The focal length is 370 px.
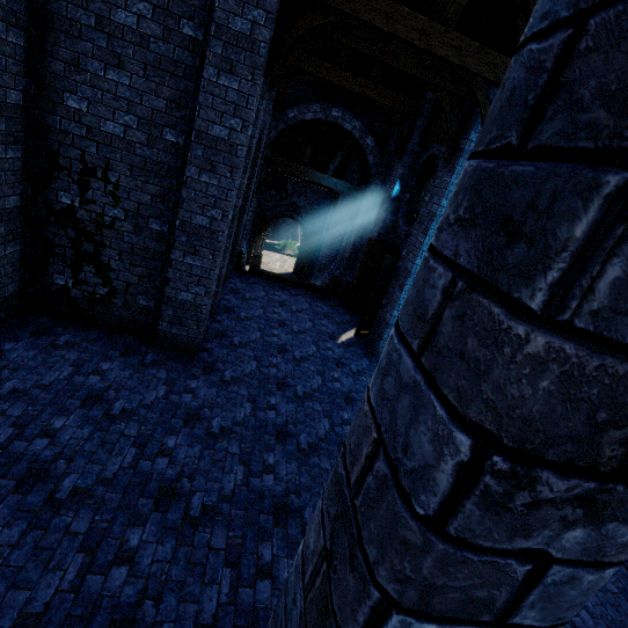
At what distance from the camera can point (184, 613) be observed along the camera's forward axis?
143 inches

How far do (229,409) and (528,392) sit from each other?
21.3 feet

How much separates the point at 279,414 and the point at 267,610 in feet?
10.6

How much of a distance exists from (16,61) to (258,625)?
7.92m

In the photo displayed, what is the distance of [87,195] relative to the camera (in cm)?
663

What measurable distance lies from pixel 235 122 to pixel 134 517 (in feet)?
19.0

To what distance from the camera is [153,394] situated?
6312 millimetres

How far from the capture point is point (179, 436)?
5.65m

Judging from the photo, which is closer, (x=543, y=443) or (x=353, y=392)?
(x=543, y=443)

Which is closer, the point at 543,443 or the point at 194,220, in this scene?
the point at 543,443

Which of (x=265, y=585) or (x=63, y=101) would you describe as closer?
(x=265, y=585)

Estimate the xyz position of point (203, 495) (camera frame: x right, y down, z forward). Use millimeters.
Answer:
(-1441, 2380, 4867)

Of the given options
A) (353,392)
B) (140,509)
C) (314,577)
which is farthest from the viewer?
(353,392)

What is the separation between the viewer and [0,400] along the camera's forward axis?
5279mm

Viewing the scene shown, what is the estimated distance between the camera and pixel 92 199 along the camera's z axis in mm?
6665

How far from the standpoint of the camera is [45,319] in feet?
24.0

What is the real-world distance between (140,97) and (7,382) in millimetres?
4842

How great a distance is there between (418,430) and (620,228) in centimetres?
44

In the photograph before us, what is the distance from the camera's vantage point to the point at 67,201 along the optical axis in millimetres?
6647

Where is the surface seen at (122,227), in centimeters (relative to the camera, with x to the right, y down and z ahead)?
(-347, -156, 689)

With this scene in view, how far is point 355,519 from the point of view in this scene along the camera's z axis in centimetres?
86

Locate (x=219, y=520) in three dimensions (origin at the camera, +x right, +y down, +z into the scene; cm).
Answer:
(-117, 258, 461)

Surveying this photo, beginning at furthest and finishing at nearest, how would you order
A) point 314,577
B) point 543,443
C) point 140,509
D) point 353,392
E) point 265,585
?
point 353,392, point 140,509, point 265,585, point 314,577, point 543,443
